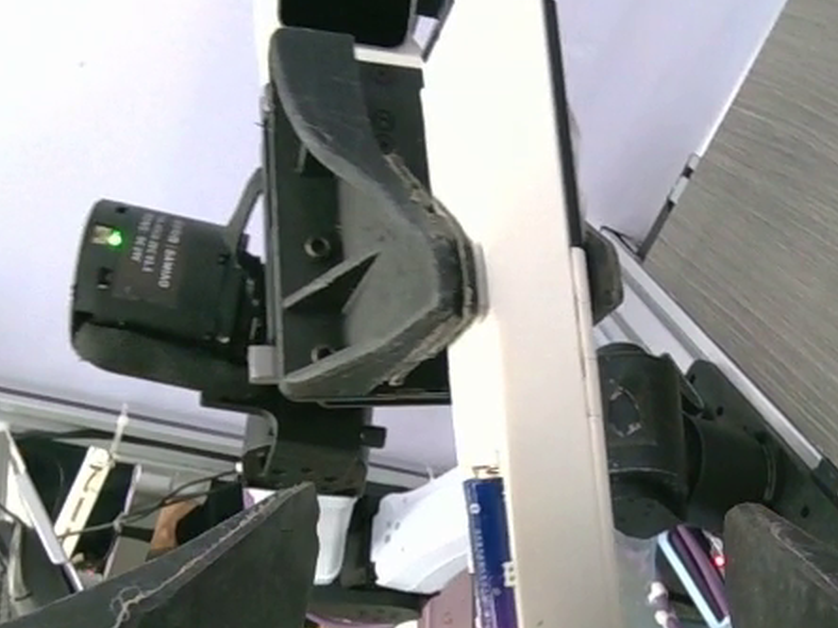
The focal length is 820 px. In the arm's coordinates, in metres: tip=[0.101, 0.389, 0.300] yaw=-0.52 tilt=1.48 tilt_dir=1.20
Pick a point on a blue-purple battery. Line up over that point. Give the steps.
Blue-purple battery: at (486, 489)
Going straight down, the gripper lands at: (532, 520)
Offset right in the picture ≈ -0.009 m
Offset up in the picture ≈ 0.008 m
Picture right, in the arm's axes = (cos(yaw), sin(yaw)) = (cos(-0.52), sin(-0.52)) = (0.868, -0.497)
Picture up, in the arm's axes = (-sin(yaw), cos(yaw)) = (0.497, 0.868)
Move = offset right × picture right + offset up × picture up = -0.009 × (0.868, -0.497) + 0.008 × (0.497, 0.868) = (-0.004, 0.011) m
Target = tip + move = (0.101, 0.389) + (-0.004, 0.011) = (0.097, 0.400) m
Length of the move = √((-0.004)² + 0.011²) = 0.012 m
Lined up before moving (within 0.02 m)? 0.012 < 0.02, so yes
